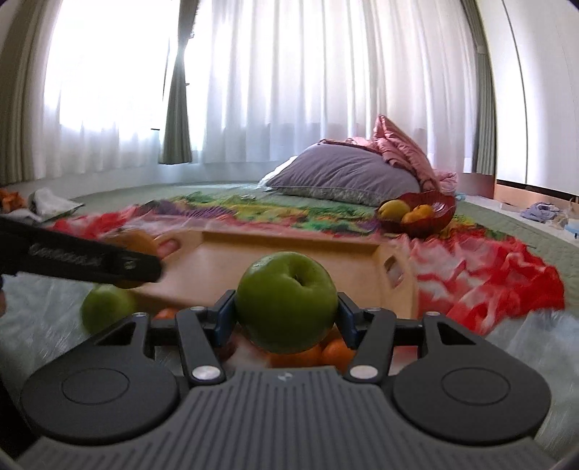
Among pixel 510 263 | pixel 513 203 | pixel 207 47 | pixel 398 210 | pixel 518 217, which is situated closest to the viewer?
pixel 510 263

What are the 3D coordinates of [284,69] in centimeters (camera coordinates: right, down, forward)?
(-1.8, -109.0, 158.7)

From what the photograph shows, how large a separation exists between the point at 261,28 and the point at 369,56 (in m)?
0.785

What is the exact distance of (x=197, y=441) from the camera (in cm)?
3.5

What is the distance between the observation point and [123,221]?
1.974 ft

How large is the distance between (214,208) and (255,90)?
128.2 centimetres

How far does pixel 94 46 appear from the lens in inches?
36.56

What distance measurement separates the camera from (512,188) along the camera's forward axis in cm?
112.9

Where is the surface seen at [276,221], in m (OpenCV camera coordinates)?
(-0.026, -0.023, 0.651)

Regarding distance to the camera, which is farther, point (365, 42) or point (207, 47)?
point (207, 47)

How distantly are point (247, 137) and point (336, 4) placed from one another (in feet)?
3.965

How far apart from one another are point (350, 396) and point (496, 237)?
65.0cm

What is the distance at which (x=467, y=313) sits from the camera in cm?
23.7

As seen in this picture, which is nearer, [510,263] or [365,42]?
[510,263]

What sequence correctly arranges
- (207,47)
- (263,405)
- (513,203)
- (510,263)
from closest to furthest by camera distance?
(263,405)
(510,263)
(513,203)
(207,47)

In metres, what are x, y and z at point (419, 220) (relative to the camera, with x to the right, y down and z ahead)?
(0.286, -0.024, 0.532)

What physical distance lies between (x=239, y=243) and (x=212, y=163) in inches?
61.56

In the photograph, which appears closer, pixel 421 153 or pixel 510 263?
pixel 510 263

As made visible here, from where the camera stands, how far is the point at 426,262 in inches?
15.47

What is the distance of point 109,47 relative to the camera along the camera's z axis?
3.423ft

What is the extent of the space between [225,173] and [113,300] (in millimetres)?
1773

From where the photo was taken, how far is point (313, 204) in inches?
38.08

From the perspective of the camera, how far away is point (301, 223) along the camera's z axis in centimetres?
63.8
